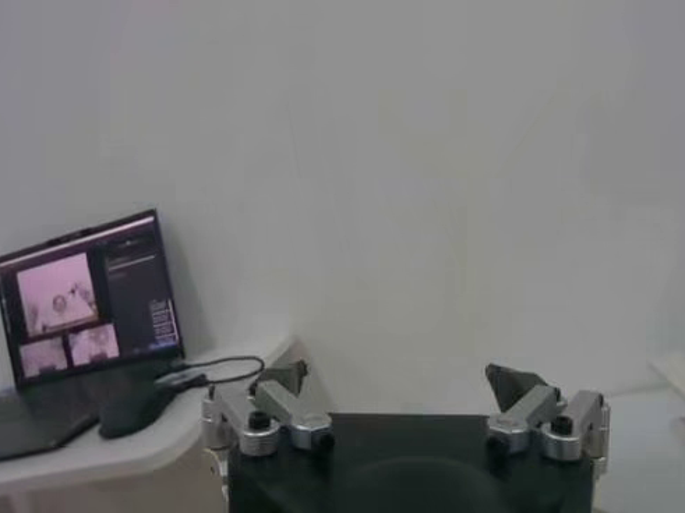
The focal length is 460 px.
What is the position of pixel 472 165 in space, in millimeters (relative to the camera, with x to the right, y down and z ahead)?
(191, -134, 659)

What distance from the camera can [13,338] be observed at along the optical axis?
0.87 metres

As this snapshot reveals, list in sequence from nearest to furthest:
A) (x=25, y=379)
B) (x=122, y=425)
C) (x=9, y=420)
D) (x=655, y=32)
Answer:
(x=122, y=425)
(x=655, y=32)
(x=9, y=420)
(x=25, y=379)

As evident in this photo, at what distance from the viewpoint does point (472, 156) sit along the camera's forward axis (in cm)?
65.8

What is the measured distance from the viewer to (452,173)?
668mm

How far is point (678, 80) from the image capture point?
22.63 inches

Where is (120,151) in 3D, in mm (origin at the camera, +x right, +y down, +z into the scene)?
(-371, -177, 802)

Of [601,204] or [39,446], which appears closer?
[39,446]

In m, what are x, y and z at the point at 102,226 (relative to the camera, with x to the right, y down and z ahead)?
(-0.400, -0.050, 0.800)

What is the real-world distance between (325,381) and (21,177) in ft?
2.13

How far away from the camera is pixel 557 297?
652mm

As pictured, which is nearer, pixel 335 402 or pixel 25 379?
pixel 335 402

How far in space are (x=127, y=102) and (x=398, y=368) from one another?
62.3 centimetres

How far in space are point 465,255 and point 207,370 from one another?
16.09 inches

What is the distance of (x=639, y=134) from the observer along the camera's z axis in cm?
59.6

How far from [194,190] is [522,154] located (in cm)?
52.0

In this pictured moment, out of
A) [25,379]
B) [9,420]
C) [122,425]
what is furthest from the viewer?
[25,379]

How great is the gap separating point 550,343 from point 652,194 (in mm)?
255

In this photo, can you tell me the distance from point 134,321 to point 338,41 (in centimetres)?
55.5

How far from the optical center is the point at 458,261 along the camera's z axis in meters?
0.68

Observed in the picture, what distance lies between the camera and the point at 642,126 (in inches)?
23.39

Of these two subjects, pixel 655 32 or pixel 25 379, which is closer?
pixel 655 32

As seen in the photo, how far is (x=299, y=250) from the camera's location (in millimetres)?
744
